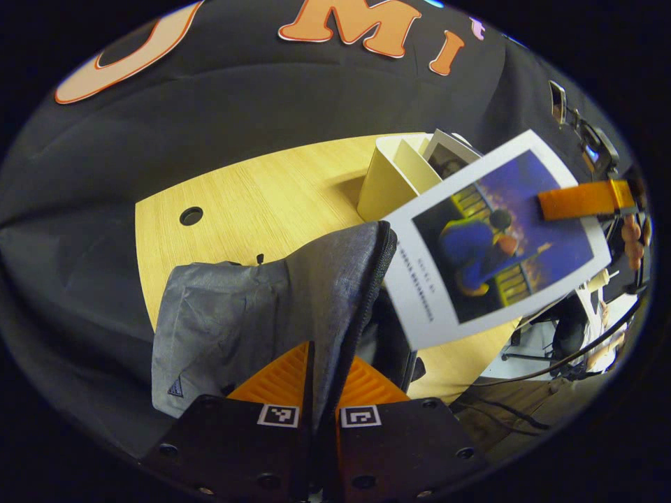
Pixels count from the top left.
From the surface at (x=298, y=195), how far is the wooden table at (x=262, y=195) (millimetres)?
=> 85 mm
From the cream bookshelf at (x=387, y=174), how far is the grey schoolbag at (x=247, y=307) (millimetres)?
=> 330 mm
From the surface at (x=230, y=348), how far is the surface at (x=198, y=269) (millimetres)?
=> 151 mm
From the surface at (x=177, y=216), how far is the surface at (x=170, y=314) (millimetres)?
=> 289 mm
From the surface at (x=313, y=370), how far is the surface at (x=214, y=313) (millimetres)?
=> 237 mm
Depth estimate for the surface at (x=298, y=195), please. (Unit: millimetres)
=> 498 mm
